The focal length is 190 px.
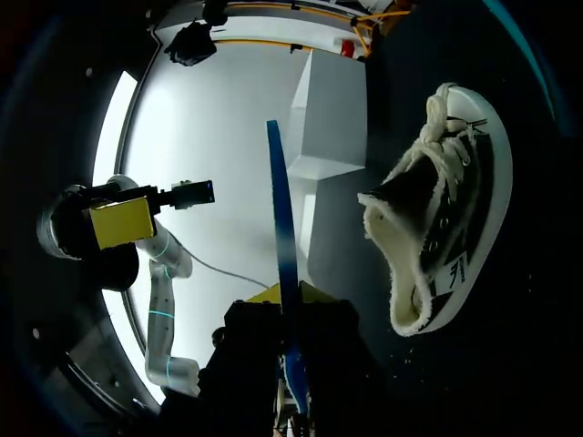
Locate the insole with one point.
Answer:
[277, 208]

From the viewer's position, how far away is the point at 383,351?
0.733 feet

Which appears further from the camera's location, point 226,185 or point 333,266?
point 226,185

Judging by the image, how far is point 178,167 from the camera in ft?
4.760

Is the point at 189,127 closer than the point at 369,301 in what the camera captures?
No

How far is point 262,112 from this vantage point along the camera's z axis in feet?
4.903

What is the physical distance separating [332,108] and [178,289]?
1.907m

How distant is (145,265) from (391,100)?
215.9cm

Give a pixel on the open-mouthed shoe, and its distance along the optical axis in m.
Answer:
[446,228], 0.100 m

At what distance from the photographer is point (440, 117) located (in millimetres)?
101

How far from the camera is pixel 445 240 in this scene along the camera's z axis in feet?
0.332

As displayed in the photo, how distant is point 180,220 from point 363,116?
162.3 centimetres

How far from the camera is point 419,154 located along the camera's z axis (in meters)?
0.121

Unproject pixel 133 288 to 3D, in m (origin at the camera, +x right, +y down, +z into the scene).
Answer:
(-1.749, 0.800, 1.471)

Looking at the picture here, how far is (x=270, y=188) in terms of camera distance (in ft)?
5.168

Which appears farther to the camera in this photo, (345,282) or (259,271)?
(259,271)

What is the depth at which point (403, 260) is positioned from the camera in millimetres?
170

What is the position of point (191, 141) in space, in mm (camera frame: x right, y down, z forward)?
(-883, -654, 1444)

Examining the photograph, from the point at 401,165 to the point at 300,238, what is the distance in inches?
60.96
